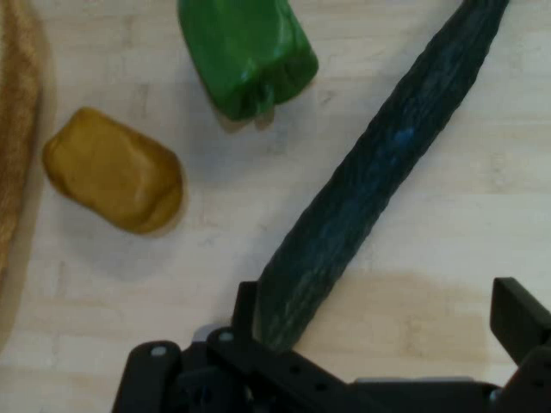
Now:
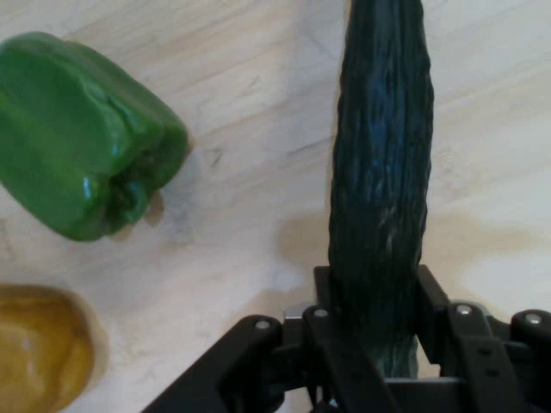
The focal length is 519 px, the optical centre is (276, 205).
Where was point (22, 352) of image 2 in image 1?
[142, 172]
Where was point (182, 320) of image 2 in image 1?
[251, 209]
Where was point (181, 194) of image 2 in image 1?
[289, 116]
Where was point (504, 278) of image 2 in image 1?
[508, 265]
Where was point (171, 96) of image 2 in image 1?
[313, 42]
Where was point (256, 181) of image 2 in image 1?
[350, 126]
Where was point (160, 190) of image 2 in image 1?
[276, 107]
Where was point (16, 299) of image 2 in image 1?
[147, 138]
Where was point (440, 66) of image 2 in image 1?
[520, 92]
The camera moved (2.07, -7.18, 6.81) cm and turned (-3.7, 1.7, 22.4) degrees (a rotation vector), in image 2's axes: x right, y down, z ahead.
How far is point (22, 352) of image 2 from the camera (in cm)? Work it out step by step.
Same point in image 1: (142, 172)
Lens distortion: small
Corrected for the turn = (142, 172) rotated by (3.7, -1.7, -22.4) degrees = (116, 196)
Parallax in y = 196 - 352 = -156 px
Pixels from centre = 196 - 205 = -9 px
Depth = (focal length × move down - pixels from centre × move ahead) / parallax = (519 × (-7.18) - (-9) × 6.81) / (-156) = (-3726.42 - (-61.29)) / (-156) = -3665.13 / (-156) = 23.5 cm
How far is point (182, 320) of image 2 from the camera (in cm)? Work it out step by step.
Same point in image 1: (251, 209)
Lens distortion: small
Corrected for the turn = (251, 209) rotated by (3.7, -1.7, -22.4) degrees = (233, 189)
Parallax in y = 189 - 320 = -131 px
Pixels from centre = 189 - 205 = -16 px
Depth = (focal length × move down - pixels from centre × move ahead) / parallax = (519 × (-7.18) - (-16) × 6.81) / (-131) = (-3726.42 - (-108.96)) / (-131) = -3617.46 / (-131) = 27.6 cm
